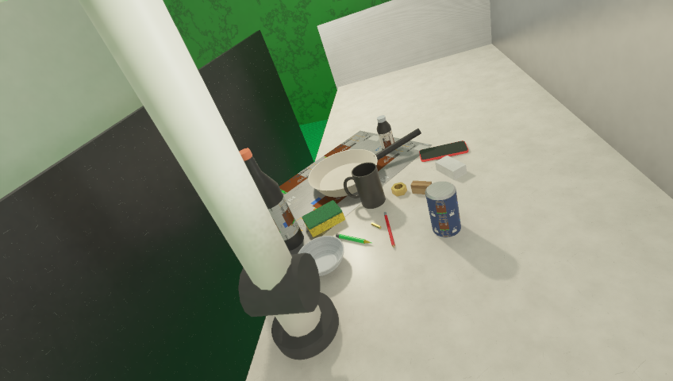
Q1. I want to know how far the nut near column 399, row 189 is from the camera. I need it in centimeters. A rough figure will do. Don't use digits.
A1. Ninety-four centimetres.

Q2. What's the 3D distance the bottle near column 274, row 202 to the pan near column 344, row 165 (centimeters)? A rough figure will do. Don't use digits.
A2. Forty-two centimetres.

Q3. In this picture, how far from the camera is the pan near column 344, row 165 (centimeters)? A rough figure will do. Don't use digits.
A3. One hundred eighteen centimetres.

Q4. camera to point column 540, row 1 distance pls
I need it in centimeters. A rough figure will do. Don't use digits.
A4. One hundred nine centimetres.

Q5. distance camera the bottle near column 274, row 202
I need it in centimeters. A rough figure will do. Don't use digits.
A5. Eighty-two centimetres.

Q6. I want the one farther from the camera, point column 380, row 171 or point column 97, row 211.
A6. Point column 380, row 171.

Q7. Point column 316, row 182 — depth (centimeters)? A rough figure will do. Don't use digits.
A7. One hundred twelve centimetres.

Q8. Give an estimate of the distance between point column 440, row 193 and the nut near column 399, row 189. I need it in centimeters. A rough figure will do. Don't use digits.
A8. Twenty-three centimetres.

